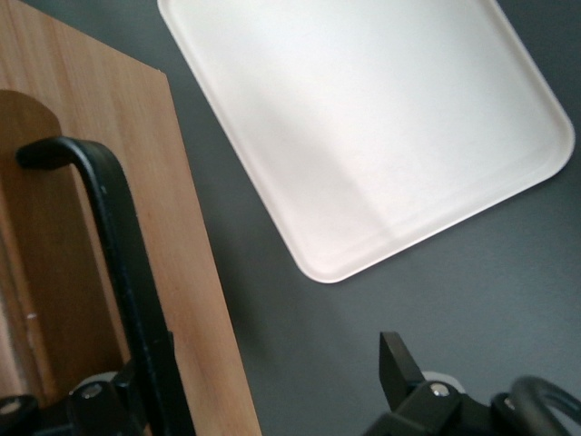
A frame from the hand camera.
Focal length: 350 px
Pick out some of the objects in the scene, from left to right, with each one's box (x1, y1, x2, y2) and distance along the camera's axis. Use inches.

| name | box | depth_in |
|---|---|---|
| wooden box | [0, 0, 261, 435] | 4.8 |
| white tray | [159, 0, 574, 282] | 13.4 |

